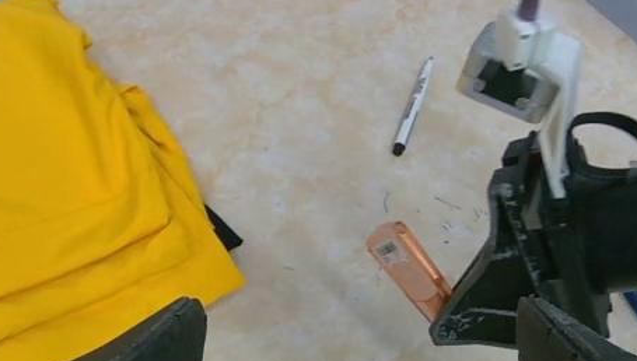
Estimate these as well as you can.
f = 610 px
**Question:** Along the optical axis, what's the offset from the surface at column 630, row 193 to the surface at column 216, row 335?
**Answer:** Subtracting the depth of the surface at column 630, row 193 from that of the surface at column 216, row 335 gives 5.8in.

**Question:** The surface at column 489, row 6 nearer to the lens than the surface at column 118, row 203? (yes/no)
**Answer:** No

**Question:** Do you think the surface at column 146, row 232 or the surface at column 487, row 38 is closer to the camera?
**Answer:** Of the surface at column 487, row 38 and the surface at column 146, row 232, the one nearer the lens is the surface at column 487, row 38.

